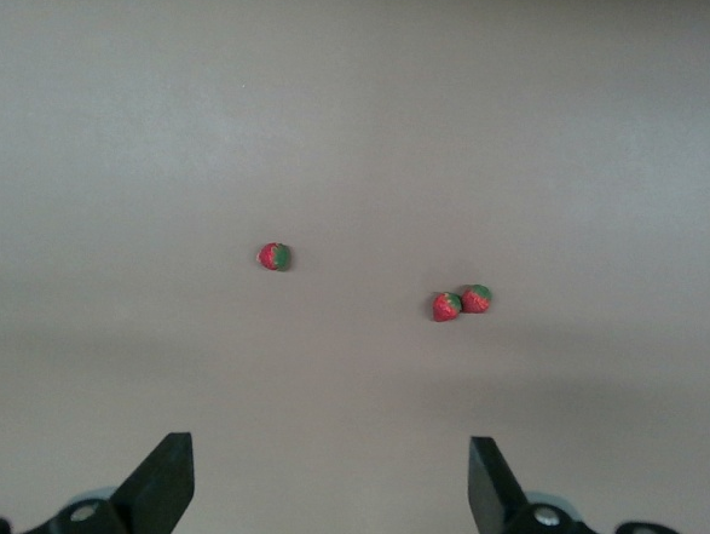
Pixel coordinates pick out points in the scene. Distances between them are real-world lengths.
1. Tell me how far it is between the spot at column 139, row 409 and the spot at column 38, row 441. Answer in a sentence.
I'd say 142 mm.
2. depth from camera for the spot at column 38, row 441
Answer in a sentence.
The depth is 597 mm.
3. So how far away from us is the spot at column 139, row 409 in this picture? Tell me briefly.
585 mm from the camera.
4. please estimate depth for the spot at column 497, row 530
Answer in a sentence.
The spot at column 497, row 530 sits about 113 mm away.
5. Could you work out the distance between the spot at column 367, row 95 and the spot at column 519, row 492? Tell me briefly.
Best guess: 475 mm.
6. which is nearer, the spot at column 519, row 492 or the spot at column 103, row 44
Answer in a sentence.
The nearer one is the spot at column 519, row 492.
